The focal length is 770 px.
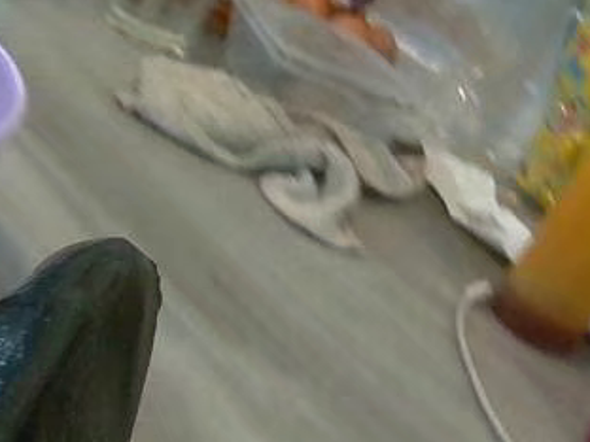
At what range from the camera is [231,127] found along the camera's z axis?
387 millimetres

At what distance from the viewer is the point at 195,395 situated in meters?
0.225

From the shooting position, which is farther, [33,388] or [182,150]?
[182,150]

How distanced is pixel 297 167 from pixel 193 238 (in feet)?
0.333

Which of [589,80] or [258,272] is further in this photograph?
[589,80]

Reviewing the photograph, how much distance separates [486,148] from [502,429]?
13.43 inches

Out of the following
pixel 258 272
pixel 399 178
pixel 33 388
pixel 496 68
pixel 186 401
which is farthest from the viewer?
pixel 496 68

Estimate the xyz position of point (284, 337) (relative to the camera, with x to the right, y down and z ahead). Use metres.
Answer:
(-0.004, 0.041, 0.272)

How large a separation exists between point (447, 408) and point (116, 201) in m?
0.150

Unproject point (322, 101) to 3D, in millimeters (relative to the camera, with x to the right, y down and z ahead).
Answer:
(16, -71, 449)

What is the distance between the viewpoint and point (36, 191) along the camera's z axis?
283mm

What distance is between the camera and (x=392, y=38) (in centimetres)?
60.9

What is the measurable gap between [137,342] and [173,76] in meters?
0.317

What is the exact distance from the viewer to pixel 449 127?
1.896 ft

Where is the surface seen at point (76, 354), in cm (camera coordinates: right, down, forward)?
(-2.0, 1.2, 7.1)

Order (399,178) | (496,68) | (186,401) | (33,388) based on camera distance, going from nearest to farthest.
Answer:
(33,388)
(186,401)
(399,178)
(496,68)

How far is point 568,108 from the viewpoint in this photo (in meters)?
0.536

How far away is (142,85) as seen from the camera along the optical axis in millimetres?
386

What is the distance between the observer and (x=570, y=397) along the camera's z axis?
1.075 feet

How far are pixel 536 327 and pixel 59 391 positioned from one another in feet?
1.065

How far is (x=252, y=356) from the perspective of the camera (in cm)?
25.4

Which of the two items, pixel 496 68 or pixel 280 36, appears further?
pixel 496 68

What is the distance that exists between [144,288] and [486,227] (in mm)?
381
